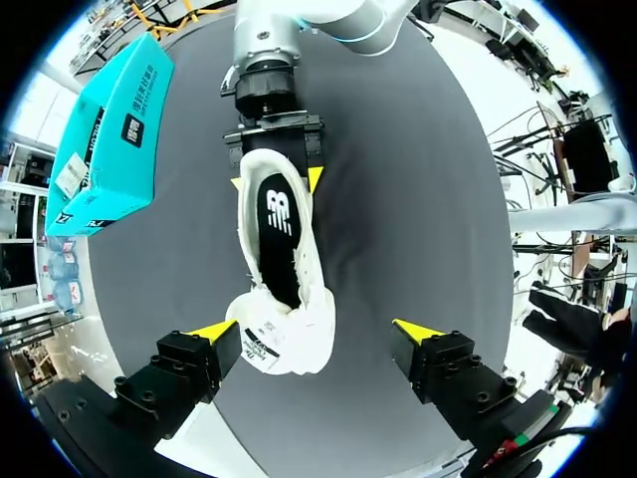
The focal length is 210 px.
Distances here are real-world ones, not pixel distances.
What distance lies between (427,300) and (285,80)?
1.191 feet

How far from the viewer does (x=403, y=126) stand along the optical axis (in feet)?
0.98

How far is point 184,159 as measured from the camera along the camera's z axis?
29.5cm

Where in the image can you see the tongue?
[261,347]

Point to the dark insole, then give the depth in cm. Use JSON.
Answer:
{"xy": [280, 224], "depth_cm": 26.0}

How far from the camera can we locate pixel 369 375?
299 mm

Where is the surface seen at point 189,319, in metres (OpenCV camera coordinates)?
(-0.216, 0.128, 0.295)

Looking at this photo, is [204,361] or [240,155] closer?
[204,361]

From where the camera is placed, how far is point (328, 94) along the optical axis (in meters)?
0.30

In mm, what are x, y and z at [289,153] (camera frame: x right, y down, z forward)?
(-42, -137, 296)

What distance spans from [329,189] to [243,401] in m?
0.41

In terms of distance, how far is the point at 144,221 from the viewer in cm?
29.4

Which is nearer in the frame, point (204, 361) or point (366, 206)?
point (204, 361)

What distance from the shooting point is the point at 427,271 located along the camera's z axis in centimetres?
30.0

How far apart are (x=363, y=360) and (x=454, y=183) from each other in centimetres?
33.8

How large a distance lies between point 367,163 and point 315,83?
0.18 meters

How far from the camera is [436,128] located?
0.30m

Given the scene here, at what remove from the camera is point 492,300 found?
0.30m
